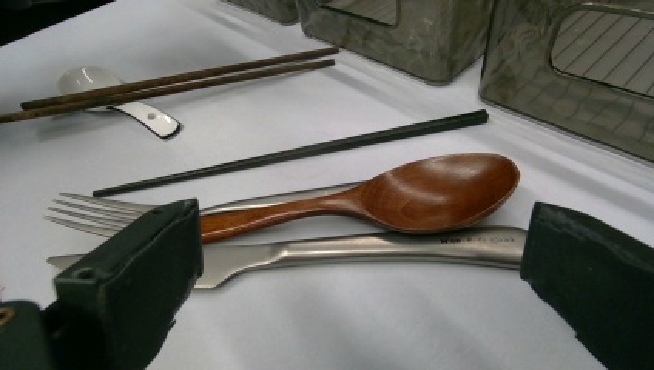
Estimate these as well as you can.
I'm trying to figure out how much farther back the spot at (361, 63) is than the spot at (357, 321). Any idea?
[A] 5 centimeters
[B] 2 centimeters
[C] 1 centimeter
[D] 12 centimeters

[D]

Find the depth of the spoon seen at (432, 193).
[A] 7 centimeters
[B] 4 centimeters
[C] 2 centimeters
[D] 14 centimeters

[D]

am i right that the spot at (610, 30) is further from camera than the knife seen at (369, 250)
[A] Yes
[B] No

[A]

